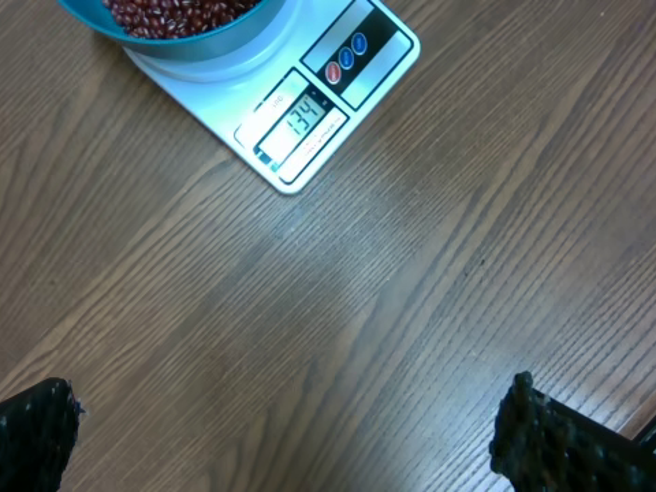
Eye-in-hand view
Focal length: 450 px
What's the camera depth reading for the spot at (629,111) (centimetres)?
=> 35.0
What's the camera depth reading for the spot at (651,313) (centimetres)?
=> 34.2
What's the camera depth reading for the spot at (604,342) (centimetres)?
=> 34.0
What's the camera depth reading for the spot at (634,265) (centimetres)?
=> 34.4
